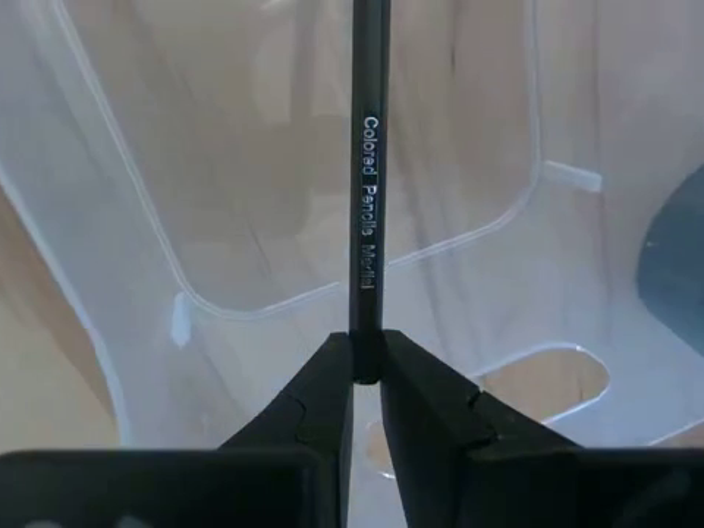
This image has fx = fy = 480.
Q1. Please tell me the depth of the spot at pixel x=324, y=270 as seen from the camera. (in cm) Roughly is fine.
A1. roughly 15 cm

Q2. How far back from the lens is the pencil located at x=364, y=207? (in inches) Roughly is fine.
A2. roughly 4 in

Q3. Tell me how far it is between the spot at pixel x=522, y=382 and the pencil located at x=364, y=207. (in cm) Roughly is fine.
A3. roughly 14 cm

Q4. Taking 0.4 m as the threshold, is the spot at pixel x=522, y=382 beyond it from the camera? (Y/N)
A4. N

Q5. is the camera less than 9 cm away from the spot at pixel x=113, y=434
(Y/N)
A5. N

